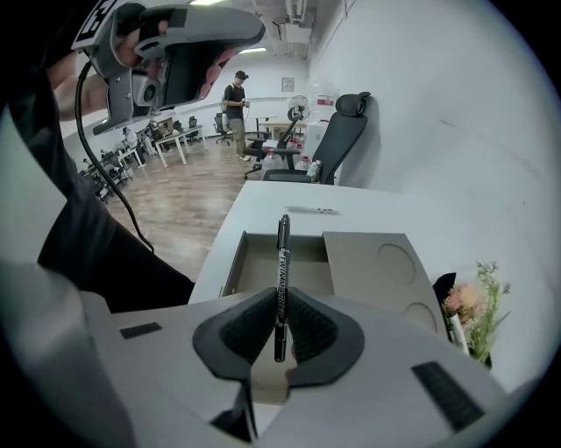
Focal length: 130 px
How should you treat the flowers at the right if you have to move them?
Gently, without crushing the petals
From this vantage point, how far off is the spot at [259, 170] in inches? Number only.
79.9
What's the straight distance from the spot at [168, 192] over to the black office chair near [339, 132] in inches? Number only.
97.6
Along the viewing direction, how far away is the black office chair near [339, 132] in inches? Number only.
29.6
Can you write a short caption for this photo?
A gripper holds a black marker above an open container on a white table in a workshop-like office.
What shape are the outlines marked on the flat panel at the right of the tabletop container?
Round, like circles
